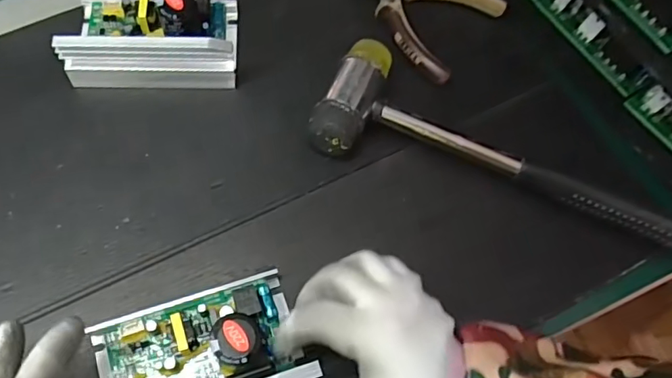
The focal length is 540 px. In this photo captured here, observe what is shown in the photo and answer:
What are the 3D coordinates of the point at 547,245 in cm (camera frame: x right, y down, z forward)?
(14.8, 4.1, 40.6)

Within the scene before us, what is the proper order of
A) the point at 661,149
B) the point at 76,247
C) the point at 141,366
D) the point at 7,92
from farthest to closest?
the point at 661,149
the point at 7,92
the point at 76,247
the point at 141,366

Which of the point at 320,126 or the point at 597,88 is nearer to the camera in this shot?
the point at 320,126

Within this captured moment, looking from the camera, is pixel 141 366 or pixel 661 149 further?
pixel 661 149

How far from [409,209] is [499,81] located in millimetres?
143

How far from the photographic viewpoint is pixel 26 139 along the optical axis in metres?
0.39

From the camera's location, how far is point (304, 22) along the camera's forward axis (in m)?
0.46

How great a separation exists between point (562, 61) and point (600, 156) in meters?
0.09

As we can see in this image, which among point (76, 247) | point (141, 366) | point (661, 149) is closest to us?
point (141, 366)

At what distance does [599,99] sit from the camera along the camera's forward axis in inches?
18.40

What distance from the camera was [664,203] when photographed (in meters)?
0.43

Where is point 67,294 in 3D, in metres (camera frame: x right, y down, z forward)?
(-0.181, 0.071, 0.341)

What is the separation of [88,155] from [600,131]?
0.40 m

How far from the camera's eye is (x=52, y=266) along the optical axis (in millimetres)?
351

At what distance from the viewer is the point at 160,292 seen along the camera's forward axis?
0.35 metres

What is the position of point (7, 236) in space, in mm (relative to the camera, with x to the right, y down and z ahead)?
(-232, 33, 356)

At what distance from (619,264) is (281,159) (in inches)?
9.88

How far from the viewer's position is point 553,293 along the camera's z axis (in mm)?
400

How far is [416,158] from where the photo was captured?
1.338 feet

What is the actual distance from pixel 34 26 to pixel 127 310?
26.3 cm

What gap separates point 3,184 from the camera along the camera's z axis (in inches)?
14.72

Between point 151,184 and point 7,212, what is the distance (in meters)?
0.11

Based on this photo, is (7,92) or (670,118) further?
(670,118)
